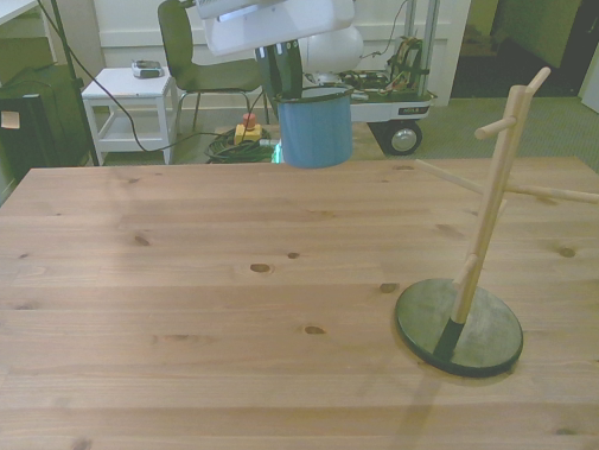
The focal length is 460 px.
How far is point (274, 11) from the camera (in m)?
0.50
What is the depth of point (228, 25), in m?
0.55
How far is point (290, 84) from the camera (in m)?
0.54
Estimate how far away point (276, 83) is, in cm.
53.8
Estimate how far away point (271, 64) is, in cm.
53.5
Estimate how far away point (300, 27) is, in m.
0.48
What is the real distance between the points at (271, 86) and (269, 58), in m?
0.03
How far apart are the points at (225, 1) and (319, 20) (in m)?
0.14
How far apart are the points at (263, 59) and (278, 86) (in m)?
0.04
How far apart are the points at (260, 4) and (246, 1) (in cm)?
2.5
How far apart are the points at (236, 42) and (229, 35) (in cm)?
1.4
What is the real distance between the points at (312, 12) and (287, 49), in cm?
6.0
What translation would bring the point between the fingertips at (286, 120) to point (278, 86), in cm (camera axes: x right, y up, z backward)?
-1.2, 3.6, 2.3
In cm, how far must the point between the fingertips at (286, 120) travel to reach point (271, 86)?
4.5
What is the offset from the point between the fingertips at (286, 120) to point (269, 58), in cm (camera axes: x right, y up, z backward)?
-2.2, 6.6, 2.8
